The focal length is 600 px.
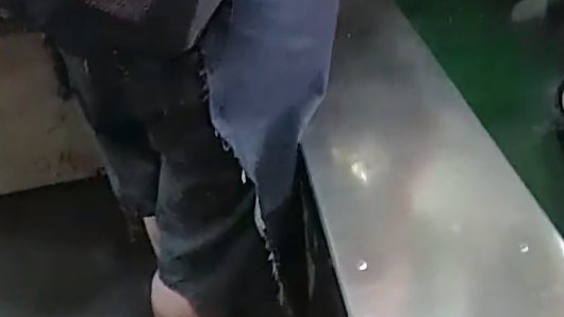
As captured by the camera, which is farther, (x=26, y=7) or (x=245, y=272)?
(x=26, y=7)

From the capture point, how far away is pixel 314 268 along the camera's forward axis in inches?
32.61

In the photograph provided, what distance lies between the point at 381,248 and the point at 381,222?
0.053 m

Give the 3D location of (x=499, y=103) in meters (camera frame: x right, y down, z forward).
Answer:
(0.486, -0.122, 1.320)

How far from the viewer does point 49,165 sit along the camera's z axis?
1.387 metres

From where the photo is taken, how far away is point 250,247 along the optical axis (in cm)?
84.7

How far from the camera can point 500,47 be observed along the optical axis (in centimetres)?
122.5

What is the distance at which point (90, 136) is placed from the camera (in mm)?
1313

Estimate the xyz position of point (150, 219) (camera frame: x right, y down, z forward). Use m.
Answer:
(-0.219, 0.101, 1.033)

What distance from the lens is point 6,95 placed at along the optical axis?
1.231m

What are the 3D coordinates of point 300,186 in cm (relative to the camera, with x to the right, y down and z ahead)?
(2.2, 3.3, 72.2)

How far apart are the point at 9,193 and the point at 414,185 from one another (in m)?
0.945

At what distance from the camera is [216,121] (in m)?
0.634

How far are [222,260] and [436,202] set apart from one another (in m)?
0.401

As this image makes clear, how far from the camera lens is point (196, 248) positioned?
34.28 inches

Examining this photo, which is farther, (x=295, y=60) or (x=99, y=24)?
(x=99, y=24)

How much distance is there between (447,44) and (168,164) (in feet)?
2.300

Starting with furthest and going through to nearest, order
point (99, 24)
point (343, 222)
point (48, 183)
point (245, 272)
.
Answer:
1. point (48, 183)
2. point (343, 222)
3. point (245, 272)
4. point (99, 24)

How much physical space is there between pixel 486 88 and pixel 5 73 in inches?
38.71

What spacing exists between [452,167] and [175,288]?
0.489 meters

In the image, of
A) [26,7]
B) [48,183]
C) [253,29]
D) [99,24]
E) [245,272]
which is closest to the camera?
[253,29]

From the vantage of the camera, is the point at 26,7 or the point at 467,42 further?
the point at 467,42

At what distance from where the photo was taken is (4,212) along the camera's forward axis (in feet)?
4.741
